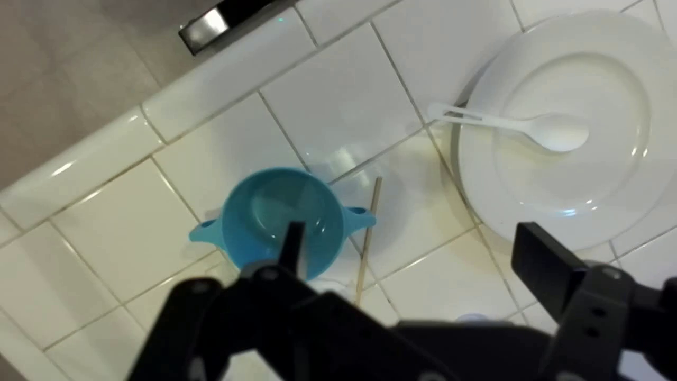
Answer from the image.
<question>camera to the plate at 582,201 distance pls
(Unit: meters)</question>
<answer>approximately 0.368 meters</answer>
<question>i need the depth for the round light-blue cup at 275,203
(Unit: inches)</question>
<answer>approximately 14.0 inches</answer>
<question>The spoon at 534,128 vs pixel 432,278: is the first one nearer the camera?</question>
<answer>yes</answer>
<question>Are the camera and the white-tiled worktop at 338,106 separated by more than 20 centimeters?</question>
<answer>yes</answer>
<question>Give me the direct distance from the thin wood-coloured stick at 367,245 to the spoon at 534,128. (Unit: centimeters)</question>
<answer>approximately 18.2 centimeters</answer>
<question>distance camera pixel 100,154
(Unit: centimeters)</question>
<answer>approximately 33.6 centimeters</answer>
